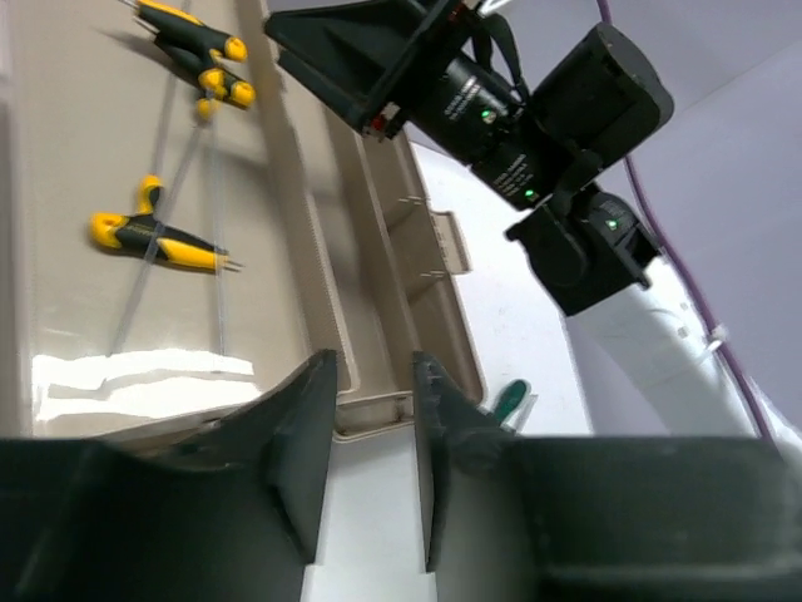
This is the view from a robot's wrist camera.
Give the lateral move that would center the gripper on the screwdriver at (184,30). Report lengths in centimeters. With respect to the gripper tips, the lateral displacement of the screwdriver at (184,30) is 14.3 cm to the left.
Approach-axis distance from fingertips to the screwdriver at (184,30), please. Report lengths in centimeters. The fingertips would draw even with the screwdriver at (184,30) after a forward move of 28.5 cm.
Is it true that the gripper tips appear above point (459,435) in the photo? Yes.
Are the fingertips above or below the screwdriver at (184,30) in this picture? The fingertips appear below the screwdriver at (184,30) in the picture.
